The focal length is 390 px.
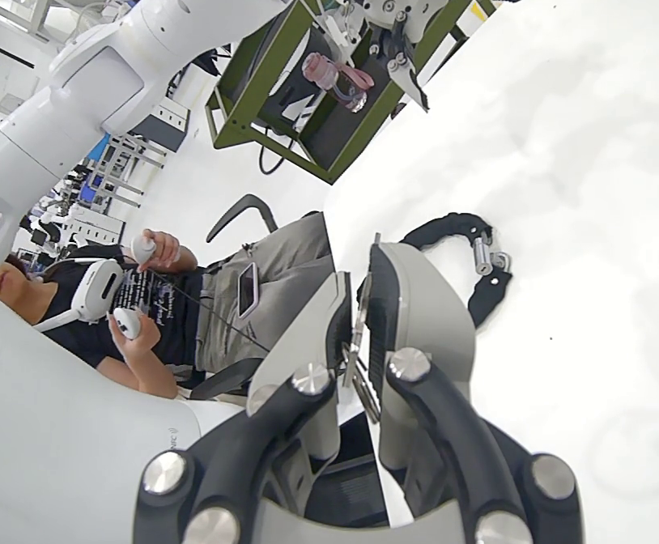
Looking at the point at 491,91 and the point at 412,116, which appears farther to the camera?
the point at 412,116

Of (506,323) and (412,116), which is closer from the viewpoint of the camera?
(506,323)

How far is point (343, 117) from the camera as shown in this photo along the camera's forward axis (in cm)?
127.9

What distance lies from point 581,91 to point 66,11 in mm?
6330

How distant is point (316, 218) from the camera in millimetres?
1023

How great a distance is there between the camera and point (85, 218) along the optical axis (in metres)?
4.477

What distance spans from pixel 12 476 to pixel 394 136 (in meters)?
0.670

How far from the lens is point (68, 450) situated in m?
0.382

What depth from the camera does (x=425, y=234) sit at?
534 millimetres

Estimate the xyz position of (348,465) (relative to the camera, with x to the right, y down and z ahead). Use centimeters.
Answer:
(3.8, 46.8, 92.3)

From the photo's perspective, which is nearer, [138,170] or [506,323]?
[506,323]

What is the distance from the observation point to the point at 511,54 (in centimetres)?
53.1

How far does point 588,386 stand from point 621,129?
0.900 ft

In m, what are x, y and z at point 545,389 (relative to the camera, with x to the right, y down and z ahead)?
(0.210, 0.117, 0.357)

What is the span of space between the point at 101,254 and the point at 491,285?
40.40 inches

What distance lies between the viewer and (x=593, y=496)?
29.5cm

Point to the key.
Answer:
(356,348)

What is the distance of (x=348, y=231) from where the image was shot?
71.8 cm
